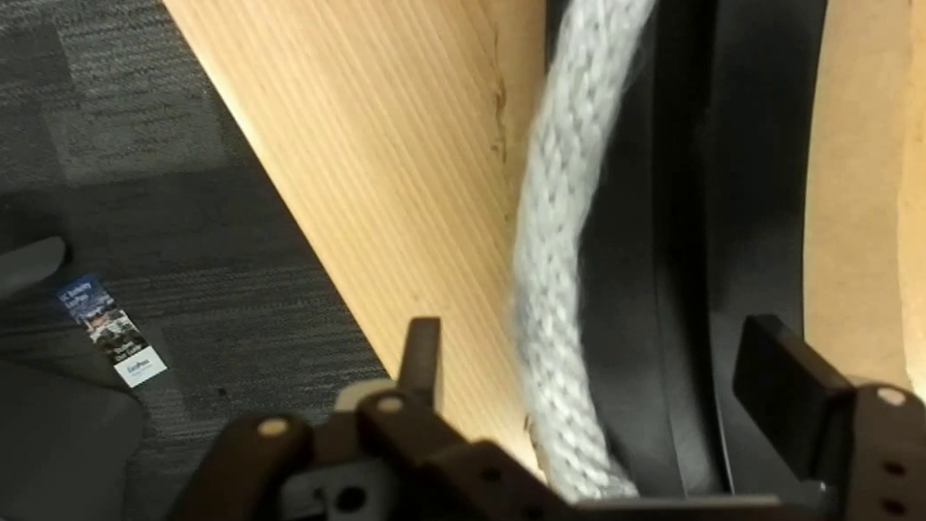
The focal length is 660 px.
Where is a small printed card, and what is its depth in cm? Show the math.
Pixel: (94, 310)
Opposite edges: (72, 282), (149, 378)
Size in pixels = √((149 - 72)² + (378 - 282)²) = 123 px
True size ≈ 21.8 cm
Depth = focal length · true size / size in pixels = 660 · 21.8 / 123 = 117.0 cm
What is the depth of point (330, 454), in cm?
11.1
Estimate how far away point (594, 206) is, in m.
0.16
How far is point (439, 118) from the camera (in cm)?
23.3
